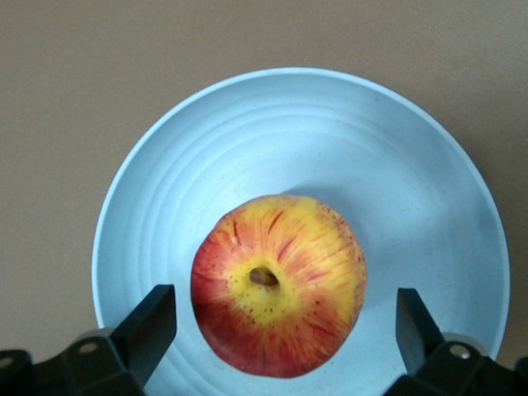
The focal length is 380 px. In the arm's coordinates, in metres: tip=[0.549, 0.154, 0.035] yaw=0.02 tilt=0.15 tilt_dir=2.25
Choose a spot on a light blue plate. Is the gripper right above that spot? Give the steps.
Light blue plate: pixel (332, 137)
Where the gripper would land: (287, 309)
Error right in the image ~ 0.020 m
Error up in the image ~ 0.079 m
Image right, in the arm's axes = (cos(yaw), sin(yaw)) = (cos(0.02), sin(0.02)) = (1.000, 0.020)
Image up, in the arm's axes = (-sin(yaw), cos(yaw)) = (-0.020, 1.000)
Move = error right * image right + error up * image up = 0.020 * (1.000, 0.020) + 0.079 * (-0.020, 1.000) = (0.018, 0.079) m
Goal = tip + move = (0.549, 0.154) + (0.018, 0.079) = (0.567, 0.233) m
Length of the move = sqrt(0.018**2 + 0.079**2) = 0.081 m
Lined up (within 0.02 m)? 0.081 >= 0.02, so no
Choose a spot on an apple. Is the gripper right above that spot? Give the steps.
Apple: pixel (278, 270)
Where the gripper would land: (287, 309)
Error right in the image ~ 0.001 m
Error up in the image ~ 0.023 m
Image right, in the arm's axes = (cos(yaw), sin(yaw)) = (cos(0.02), sin(0.02)) = (1.000, 0.020)
Image up, in the arm's axes = (-sin(yaw), cos(yaw)) = (-0.020, 1.000)
Move = error right * image right + error up * image up = 0.001 * (1.000, 0.020) + 0.023 * (-0.020, 1.000) = (0.001, 0.023) m
Goal = tip + move = (0.549, 0.154) + (0.001, 0.023) = (0.550, 0.177) m
Length of the move = sqrt(0.001**2 + 0.023**2) = 0.023 m
Lined up (within 0.02 m)? 0.023 >= 0.02, so no
